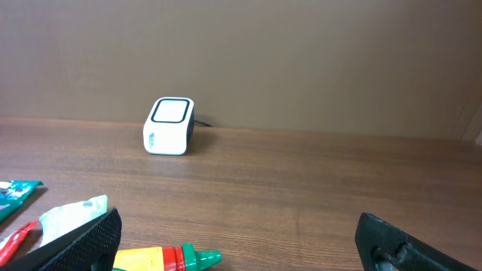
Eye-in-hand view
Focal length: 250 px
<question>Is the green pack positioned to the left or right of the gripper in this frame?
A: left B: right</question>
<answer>A</answer>
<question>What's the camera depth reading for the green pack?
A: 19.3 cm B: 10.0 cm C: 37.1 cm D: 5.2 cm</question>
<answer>C</answer>
